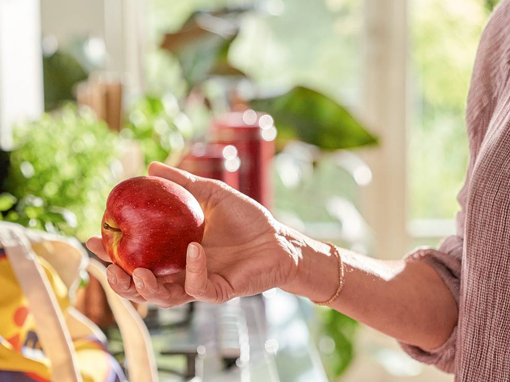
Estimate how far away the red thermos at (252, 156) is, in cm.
219.1
